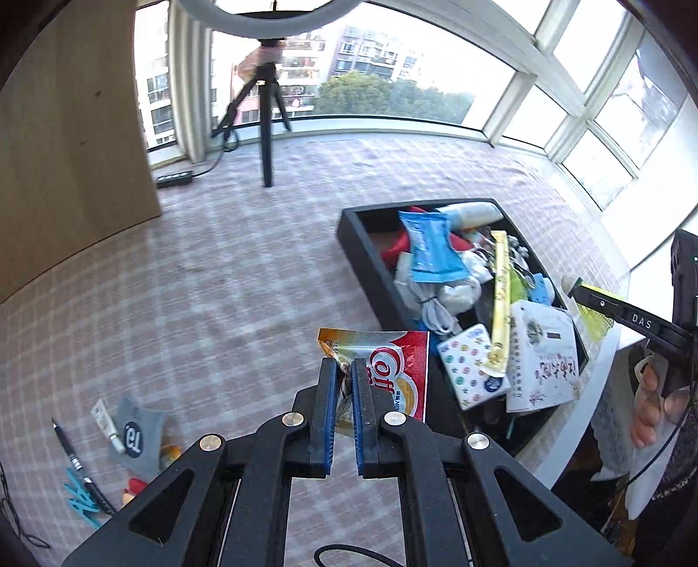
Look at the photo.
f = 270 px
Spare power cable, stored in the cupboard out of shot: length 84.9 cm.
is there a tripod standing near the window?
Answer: Yes, there is.
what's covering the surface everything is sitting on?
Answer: A pale checked cloth
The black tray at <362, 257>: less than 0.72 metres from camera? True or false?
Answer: True.
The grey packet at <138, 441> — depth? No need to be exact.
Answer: The depth at the grey packet at <138, 441> is 0.18 metres.
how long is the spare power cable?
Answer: The spare power cable is 84.9 cm long.
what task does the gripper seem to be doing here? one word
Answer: Sorting
